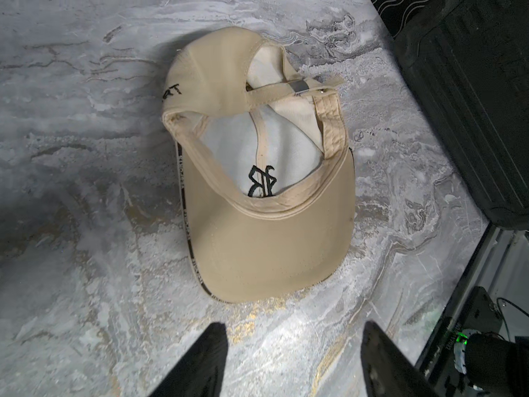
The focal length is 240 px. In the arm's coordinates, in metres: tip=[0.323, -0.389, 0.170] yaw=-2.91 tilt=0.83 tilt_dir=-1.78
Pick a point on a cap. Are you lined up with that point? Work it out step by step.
Cap: pixel (254, 121)
Spot straight below the gripper: (232, 299)
Gap right in the image ~ 0.016 m
Gap up in the image ~ 0.175 m
Image right, in the arm's axes = (cos(yaw), sin(yaw)) = (cos(-2.91), sin(-2.91)) = (-0.973, -0.230)
Image up, in the arm's axes = (-sin(yaw), cos(yaw)) = (0.230, -0.973)
Move = gap right * image right + gap up * image up = 0.016 * (-0.973, -0.230) + 0.175 * (0.230, -0.973) = (0.025, -0.174) m
Goal = tip + move = (0.323, -0.389) + (0.025, -0.174) = (0.348, -0.563) m
Distance to move = sqrt(0.025**2 + (-0.174)**2) = 0.176 m
Lined up (within 0.02 m)? 0.176 >= 0.02, so no
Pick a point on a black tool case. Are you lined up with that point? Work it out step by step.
Black tool case: pixel (521, 73)
Spot straight below the gripper: (232, 299)
Gap right in the image ~ 0.322 m
Gap up in the image ~ 0.247 m
Image right, in the arm's axes = (cos(yaw), sin(yaw)) = (cos(-2.91), sin(-2.91)) = (-0.973, -0.230)
Image up, in the arm's axes = (-sin(yaw), cos(yaw)) = (0.230, -0.973)
Move = gap right * image right + gap up * image up = 0.322 * (-0.973, -0.230) + 0.247 * (0.230, -0.973) = (-0.256, -0.314) m
Goal = tip + move = (0.323, -0.389) + (-0.256, -0.314) = (0.067, -0.703) m
Distance to move = sqrt((-0.256)**2 + (-0.314)**2) = 0.405 m
Lined up (within 0.02 m)? 0.405 >= 0.02, so no
